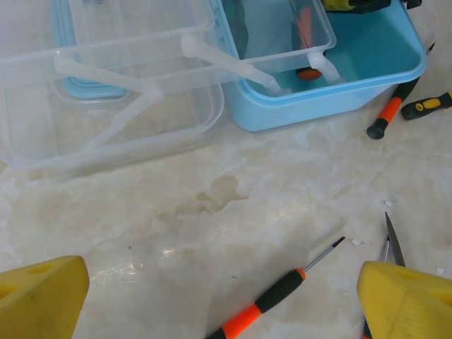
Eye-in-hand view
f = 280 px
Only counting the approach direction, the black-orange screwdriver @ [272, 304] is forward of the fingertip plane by 8.0 centimeters.
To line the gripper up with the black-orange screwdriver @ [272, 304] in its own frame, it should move 3.9 centimeters to the right and 11.6 centimeters down.
